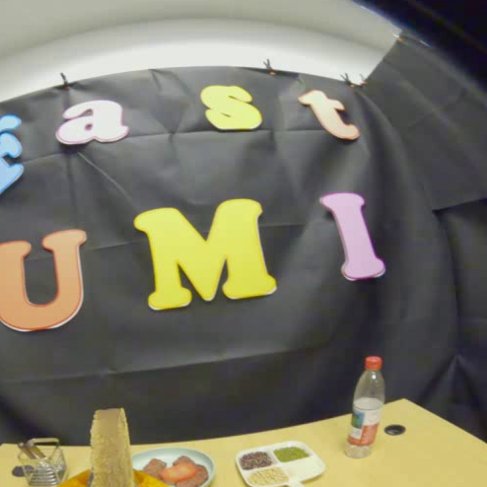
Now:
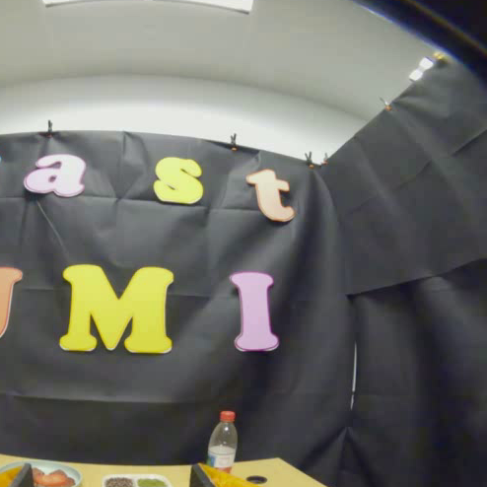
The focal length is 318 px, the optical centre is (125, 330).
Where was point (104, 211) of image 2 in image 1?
[161, 149]
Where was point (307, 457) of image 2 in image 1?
[423, 393]
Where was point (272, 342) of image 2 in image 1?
[379, 267]
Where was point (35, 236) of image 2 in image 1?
[89, 189]
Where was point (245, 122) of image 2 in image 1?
[269, 51]
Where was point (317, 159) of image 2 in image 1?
[356, 79]
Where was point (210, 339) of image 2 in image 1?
[316, 271]
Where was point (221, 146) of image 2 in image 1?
[258, 71]
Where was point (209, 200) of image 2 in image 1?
[270, 123]
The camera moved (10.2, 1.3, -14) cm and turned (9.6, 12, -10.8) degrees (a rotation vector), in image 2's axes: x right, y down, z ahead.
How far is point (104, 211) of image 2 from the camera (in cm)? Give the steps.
Match in image 1: (161, 149)
Lens distortion: too large to triangulate
Depth ≈ 104.6 cm
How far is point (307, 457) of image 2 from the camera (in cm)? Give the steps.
Match in image 1: (423, 393)
Lens distortion: too large to triangulate
Depth ≈ 94.7 cm
